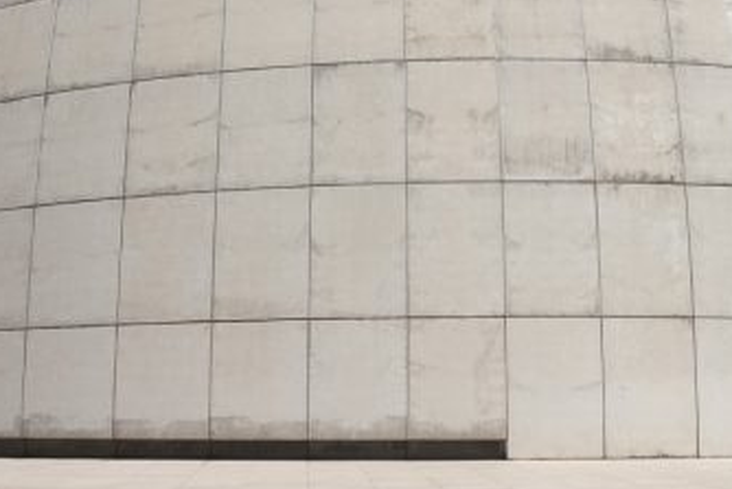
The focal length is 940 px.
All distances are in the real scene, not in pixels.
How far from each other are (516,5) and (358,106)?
4.11 metres

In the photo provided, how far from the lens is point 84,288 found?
21.4 meters

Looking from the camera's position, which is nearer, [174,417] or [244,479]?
[244,479]

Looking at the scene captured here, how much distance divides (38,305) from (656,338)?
13462 millimetres

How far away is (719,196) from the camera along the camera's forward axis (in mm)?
19350

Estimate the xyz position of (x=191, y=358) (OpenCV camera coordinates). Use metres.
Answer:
(-3.62, 2.44, 20.31)

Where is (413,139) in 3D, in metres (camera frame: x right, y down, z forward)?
(1.04, -2.18, 20.02)

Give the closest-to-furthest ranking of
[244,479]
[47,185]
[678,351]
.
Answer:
1. [244,479]
2. [678,351]
3. [47,185]

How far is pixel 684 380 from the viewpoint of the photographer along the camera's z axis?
18594mm

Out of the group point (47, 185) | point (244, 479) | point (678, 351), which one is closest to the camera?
point (244, 479)

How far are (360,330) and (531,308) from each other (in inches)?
140

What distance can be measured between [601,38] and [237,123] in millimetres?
8076

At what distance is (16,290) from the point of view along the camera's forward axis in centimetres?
2202

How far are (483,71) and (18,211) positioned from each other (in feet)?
35.9

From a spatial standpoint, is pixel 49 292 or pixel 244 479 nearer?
pixel 244 479

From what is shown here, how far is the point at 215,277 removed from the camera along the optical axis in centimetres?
2044

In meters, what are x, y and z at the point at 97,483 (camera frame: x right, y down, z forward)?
(-4.16, 3.77, 15.06)

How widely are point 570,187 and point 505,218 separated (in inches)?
59.8

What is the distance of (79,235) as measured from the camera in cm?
2171

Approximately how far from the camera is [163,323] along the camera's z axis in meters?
20.6

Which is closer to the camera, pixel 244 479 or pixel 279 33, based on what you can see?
pixel 244 479

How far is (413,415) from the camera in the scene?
62.8ft

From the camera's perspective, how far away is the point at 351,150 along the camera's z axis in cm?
2022
